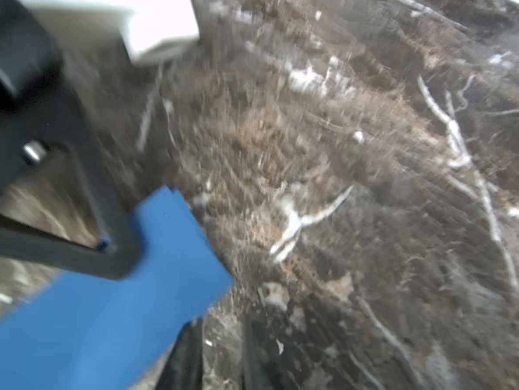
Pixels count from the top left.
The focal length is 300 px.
The blue paper seen at (63, 356) sits on which side of the fingers, left or right? Tell me briefly. Left, that's it.
How far forward, along the gripper's axis, is the blue paper seen at (63, 356) from the tips of the jaws? Tell me briefly. That'd be 1 cm.
In the image seen by the wrist camera, must the arm shift upward or downward to aim at the blue paper seen at (63, 356)? Tell me briefly. Should be down.
